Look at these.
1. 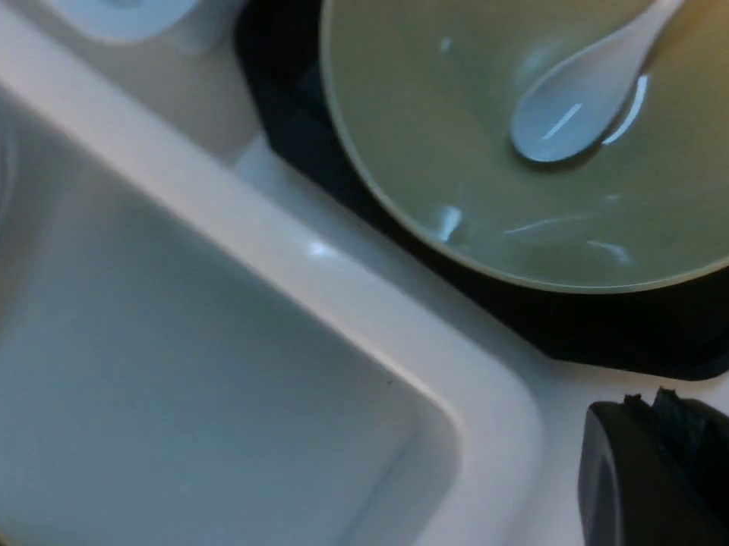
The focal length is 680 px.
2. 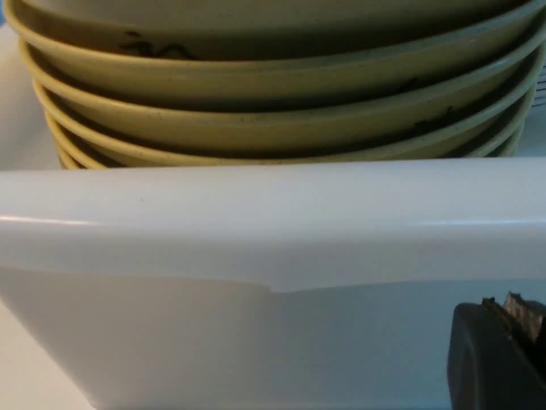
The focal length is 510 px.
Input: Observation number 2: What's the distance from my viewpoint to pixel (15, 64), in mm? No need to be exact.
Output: 204mm
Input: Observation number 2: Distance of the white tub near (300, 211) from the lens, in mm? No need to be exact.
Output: 105mm
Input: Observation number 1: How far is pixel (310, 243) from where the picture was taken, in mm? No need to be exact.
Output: 205mm
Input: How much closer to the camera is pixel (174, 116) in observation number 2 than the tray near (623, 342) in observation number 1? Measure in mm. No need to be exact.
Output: 168mm
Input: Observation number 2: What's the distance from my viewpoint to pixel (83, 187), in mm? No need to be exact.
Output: 118mm
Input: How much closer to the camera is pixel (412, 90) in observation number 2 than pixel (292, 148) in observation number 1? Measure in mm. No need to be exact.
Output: 184mm
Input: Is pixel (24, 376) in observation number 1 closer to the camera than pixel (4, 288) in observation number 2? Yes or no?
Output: no
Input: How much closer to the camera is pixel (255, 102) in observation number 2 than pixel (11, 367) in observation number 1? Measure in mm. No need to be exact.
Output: 220mm
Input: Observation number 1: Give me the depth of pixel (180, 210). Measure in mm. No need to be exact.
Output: 213mm
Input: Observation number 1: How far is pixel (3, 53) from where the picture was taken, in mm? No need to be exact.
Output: 232mm
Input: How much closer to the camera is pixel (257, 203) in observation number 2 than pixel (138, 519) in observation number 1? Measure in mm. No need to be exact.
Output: 237mm
